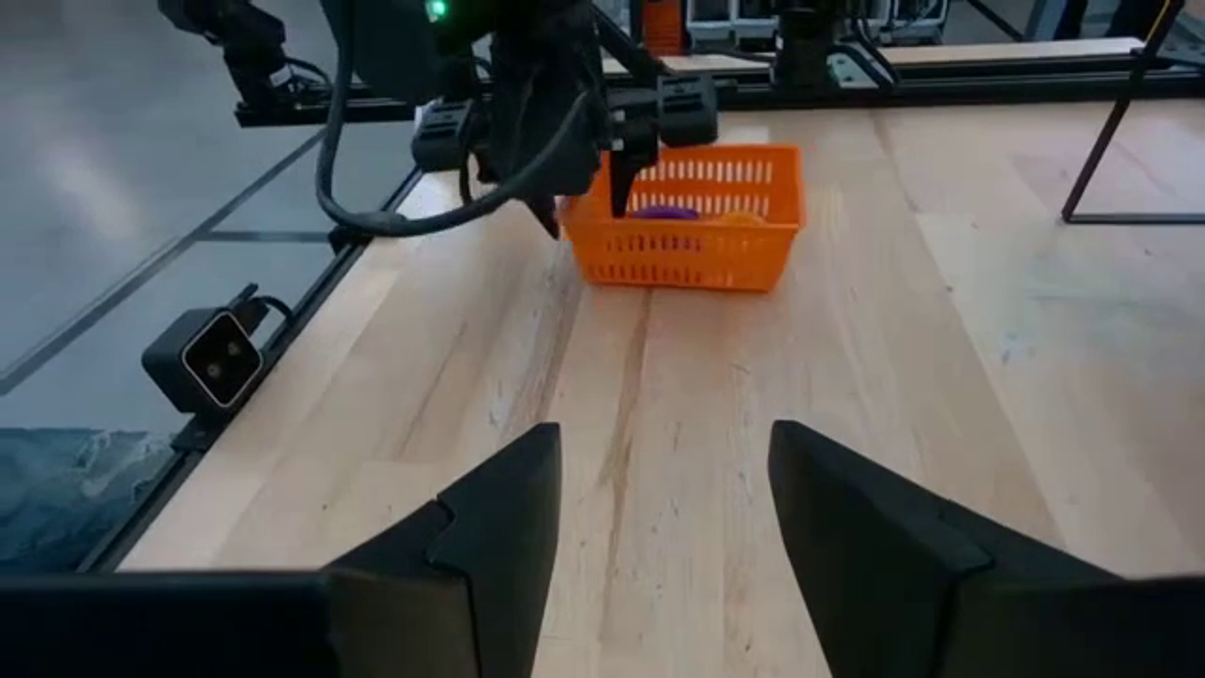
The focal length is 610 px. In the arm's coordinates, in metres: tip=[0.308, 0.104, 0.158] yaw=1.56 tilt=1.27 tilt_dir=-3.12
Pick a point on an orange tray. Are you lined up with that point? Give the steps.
Orange tray: pixel (712, 253)
Where the gripper would land if it went straight down: below the image
Gap right in the image ≈ 0.041 m
Gap up in the image ≈ 0.252 m
Image right, in the arm's axes = (cos(yaw), sin(yaw)) = (cos(1.56), sin(1.56)) = (0.011, 1.000)
Image up, in the arm's axes = (-sin(yaw), cos(yaw)) = (-1.000, 0.011)
Move = gap right · image right + gap up · image up = 0.041 · (0.011, 1.000) + 0.252 · (-1.000, 0.011) = (-0.252, 0.044) m
Target = tip + move = (0.308, 0.104) + (-0.252, 0.044) = (0.056, 0.148) m
Distance to move = √((-0.252)² + 0.044²) = 0.256 m
Lined up (within 0.02 m)? 0.256 ≥ 0.02, so no
